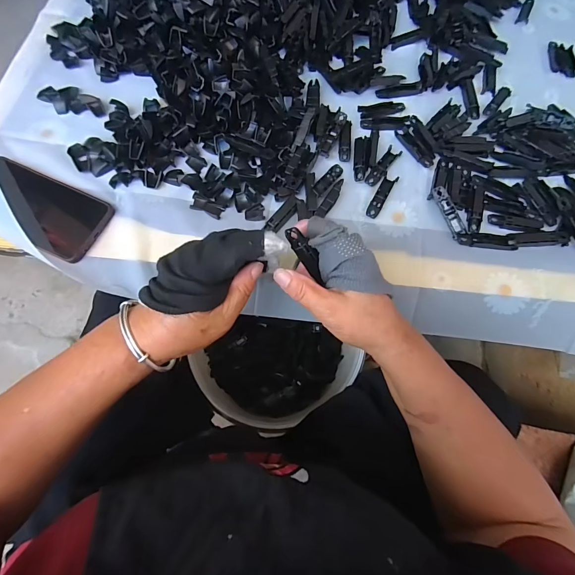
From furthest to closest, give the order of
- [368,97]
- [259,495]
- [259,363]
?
[259,363] > [368,97] > [259,495]

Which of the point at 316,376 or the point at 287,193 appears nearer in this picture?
the point at 287,193

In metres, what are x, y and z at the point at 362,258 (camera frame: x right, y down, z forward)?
(0.060, -0.026, 0.265)

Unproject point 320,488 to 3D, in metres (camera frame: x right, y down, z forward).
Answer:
(0.024, 0.139, 0.257)

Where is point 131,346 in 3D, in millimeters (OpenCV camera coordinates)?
(-115, 41, 261)

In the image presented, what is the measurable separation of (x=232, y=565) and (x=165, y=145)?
1.310 feet

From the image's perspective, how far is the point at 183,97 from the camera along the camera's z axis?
413 mm

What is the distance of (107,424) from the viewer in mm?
403

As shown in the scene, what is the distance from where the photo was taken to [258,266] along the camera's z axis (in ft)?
0.928

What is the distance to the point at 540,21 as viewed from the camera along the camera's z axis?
475 mm

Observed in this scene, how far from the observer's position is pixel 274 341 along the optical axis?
62.6cm

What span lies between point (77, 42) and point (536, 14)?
28.03 inches

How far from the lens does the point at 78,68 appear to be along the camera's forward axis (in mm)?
455

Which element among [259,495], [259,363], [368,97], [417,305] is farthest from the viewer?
[259,363]

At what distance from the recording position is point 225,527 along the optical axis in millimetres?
224

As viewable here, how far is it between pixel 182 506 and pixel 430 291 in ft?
0.970

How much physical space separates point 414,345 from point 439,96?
0.360 m

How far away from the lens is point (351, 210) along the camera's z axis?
1.292ft

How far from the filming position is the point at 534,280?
0.361m

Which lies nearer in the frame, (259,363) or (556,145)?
(556,145)

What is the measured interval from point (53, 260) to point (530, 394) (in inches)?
33.49

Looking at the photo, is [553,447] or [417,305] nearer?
[417,305]

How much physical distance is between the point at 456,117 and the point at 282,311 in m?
0.341
